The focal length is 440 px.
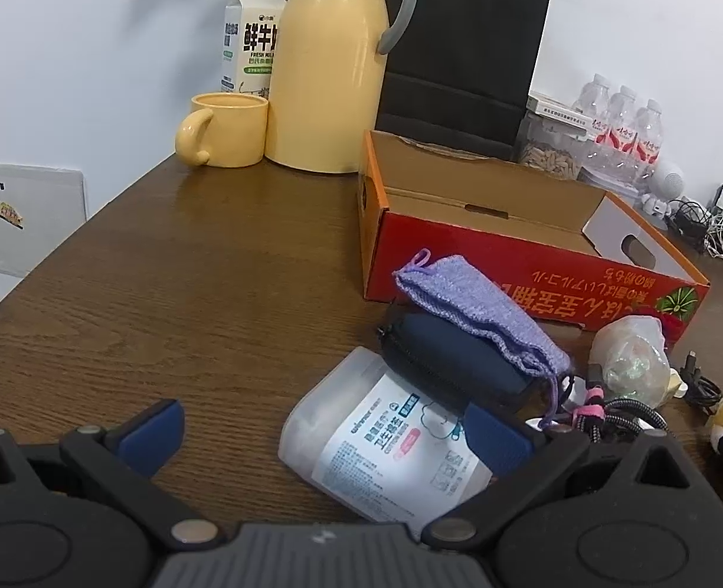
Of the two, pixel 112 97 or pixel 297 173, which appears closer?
pixel 297 173

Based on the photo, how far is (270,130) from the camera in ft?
1.665

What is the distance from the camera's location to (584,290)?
31.3cm

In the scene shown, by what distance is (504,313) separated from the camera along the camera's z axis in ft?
0.771

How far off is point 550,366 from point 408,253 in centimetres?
13.4

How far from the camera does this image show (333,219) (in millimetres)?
421

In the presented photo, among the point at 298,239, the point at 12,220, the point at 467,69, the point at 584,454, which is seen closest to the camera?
the point at 584,454

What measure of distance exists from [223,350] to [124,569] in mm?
211

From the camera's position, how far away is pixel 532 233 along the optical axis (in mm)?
499

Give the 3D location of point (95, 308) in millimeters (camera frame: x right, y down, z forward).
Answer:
(-174, 10, 253)

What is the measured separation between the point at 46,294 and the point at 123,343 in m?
0.085

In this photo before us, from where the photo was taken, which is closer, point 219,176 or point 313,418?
point 313,418

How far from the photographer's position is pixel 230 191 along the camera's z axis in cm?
43.6

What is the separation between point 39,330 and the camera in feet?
0.735

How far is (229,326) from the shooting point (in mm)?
267

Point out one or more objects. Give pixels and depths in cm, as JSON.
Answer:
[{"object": "purple bag", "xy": [480, 313], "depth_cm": 20.0}, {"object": "dark pouch", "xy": [452, 354], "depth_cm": 17.8}, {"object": "swab tub", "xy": [375, 431], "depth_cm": 16.8}]

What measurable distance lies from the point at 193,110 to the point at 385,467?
462 mm

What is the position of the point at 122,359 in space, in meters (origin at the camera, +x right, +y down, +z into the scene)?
(-0.136, 0.038, 0.224)
